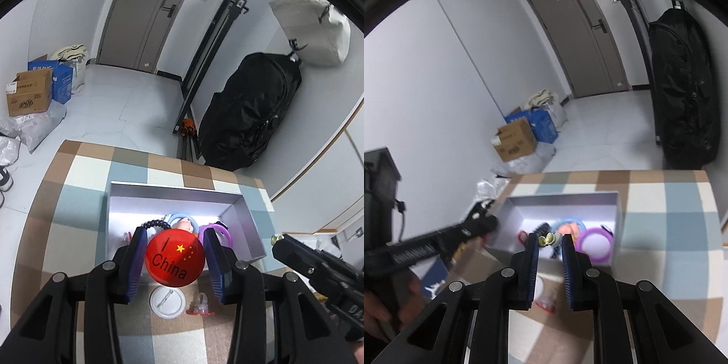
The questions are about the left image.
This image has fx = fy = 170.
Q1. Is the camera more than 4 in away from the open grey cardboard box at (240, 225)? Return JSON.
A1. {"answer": true}

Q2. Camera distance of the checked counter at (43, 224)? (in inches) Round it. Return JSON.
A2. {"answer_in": 6}

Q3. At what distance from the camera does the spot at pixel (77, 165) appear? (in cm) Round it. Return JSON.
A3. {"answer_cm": 23}

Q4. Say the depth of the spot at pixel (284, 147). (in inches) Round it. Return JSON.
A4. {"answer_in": 18}

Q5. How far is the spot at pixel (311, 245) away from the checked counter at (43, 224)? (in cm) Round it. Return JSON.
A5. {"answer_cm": 149}

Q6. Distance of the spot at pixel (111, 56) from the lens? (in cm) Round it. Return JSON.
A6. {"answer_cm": 170}

